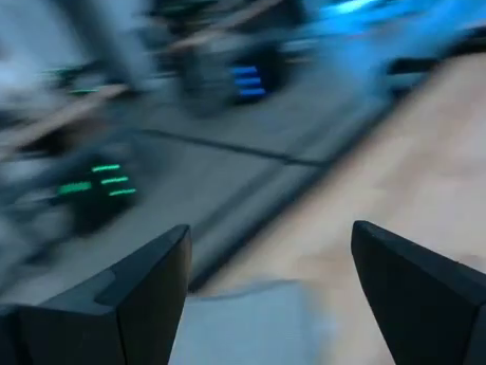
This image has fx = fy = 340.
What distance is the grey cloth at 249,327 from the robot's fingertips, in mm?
Approx. 240 millimeters.
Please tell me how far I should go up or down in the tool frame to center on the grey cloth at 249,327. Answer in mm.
Down by 184 millimeters.
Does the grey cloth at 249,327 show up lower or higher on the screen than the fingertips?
Lower.
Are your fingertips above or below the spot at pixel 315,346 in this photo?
Above.
